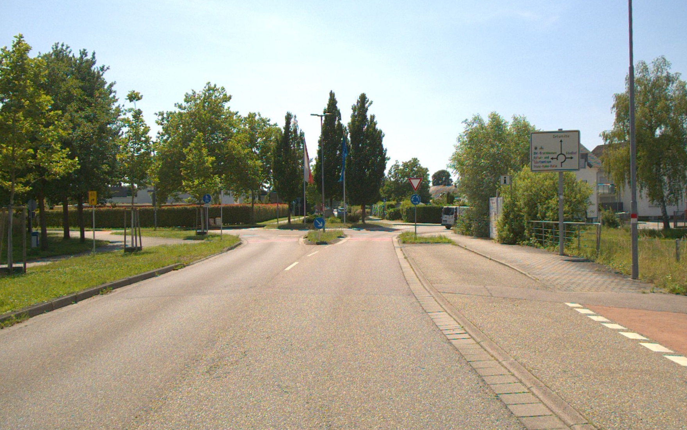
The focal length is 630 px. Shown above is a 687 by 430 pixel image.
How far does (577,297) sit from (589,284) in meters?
1.98

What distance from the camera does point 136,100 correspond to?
31710 mm

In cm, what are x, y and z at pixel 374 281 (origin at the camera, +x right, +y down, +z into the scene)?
(71, 146, 1454)

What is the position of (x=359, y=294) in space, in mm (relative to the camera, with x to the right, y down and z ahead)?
(300, 1437, 11910)

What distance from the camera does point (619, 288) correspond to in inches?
523

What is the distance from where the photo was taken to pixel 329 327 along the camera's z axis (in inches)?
340

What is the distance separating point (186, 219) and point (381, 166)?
31097 mm

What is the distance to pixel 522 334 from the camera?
8.01 meters

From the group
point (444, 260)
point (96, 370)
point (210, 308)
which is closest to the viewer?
point (96, 370)

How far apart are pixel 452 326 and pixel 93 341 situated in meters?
4.71

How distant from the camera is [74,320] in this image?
32.0 feet

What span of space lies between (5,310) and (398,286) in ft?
23.9

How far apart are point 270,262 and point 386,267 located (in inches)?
162

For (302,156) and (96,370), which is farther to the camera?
(302,156)

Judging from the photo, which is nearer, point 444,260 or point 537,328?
point 537,328

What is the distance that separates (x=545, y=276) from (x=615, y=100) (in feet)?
146

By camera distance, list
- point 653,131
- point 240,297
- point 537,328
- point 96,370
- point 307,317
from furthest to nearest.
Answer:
point 653,131
point 240,297
point 307,317
point 537,328
point 96,370

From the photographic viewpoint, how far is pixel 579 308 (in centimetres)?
1062

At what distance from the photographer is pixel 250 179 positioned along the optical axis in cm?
7016

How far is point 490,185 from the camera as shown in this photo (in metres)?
33.9

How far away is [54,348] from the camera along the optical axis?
7644 millimetres

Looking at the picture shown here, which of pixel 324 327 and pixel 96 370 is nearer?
pixel 96 370

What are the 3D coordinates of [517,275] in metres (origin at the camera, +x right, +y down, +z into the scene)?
(4.25, 1.42, 15.26)
